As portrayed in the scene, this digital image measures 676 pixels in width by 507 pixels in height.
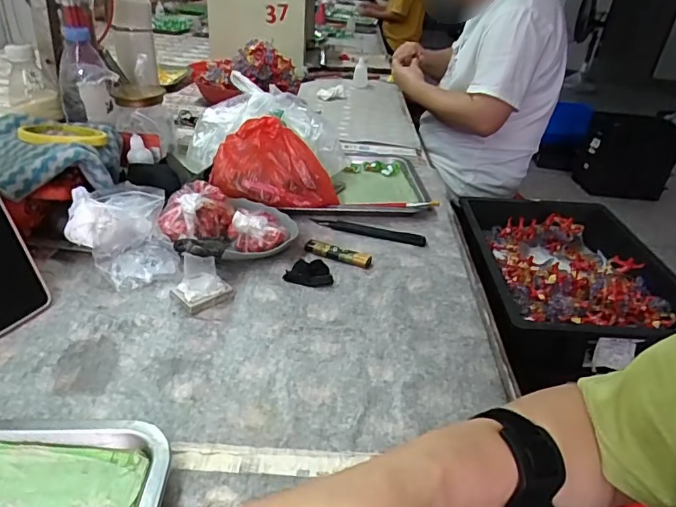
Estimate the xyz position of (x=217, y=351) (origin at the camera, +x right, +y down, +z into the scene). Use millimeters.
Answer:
(-106, 86, 434)

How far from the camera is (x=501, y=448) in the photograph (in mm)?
266

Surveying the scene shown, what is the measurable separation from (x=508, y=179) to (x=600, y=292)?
1.612ft

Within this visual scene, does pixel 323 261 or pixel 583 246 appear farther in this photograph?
pixel 583 246

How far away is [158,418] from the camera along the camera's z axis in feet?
1.204

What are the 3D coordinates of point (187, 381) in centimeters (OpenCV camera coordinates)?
(-12.3, 10.4, 40.1)

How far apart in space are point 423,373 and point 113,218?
0.346m

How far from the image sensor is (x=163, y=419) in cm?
36.7

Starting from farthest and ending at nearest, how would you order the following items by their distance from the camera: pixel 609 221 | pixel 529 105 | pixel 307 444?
pixel 529 105 > pixel 609 221 > pixel 307 444

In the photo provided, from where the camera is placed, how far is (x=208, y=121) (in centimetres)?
75.5

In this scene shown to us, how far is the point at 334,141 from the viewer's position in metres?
0.757

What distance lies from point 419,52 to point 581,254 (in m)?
0.616

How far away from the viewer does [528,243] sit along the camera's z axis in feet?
3.284

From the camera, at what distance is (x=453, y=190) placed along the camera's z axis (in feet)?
3.921

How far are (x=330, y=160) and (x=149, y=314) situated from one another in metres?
0.388

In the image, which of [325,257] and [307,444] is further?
[325,257]

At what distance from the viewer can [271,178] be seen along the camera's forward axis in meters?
0.622

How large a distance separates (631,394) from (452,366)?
0.528 ft

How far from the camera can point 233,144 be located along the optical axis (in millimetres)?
623

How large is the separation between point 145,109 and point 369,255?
0.364m

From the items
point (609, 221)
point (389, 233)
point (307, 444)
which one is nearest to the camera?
point (307, 444)

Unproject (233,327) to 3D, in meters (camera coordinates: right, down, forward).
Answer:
(-0.098, 0.070, 0.461)

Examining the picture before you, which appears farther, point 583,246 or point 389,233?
point 583,246
